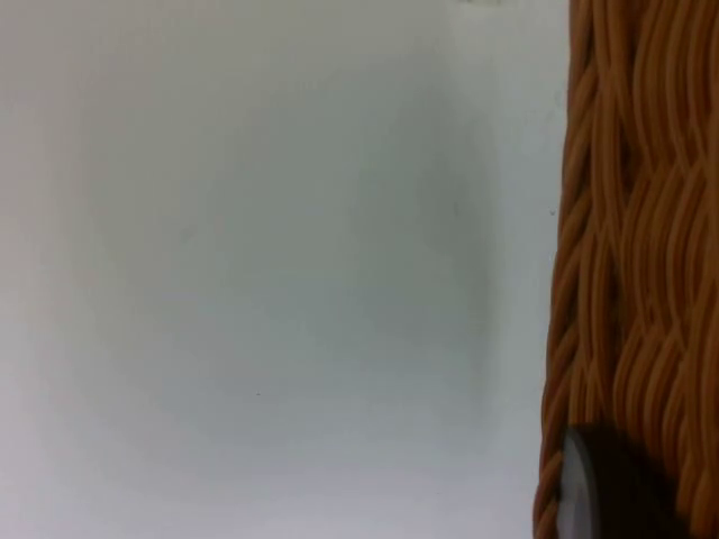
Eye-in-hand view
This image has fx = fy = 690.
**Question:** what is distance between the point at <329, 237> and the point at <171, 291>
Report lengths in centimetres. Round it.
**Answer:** ~9 centimeters.

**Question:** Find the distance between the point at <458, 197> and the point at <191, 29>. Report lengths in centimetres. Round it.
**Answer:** ~17 centimeters.

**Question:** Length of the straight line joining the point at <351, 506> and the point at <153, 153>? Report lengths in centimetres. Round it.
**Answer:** ~20 centimeters.

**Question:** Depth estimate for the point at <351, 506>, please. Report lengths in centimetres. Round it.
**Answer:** ~35 centimeters.

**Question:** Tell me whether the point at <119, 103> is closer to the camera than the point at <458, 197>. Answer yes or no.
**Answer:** Yes.

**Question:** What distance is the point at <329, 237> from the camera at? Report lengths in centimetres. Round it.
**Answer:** ~36 centimeters.

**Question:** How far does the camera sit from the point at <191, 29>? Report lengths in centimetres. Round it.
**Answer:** ~34 centimeters.

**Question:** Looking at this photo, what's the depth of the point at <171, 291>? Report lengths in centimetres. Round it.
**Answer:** ~33 centimeters.

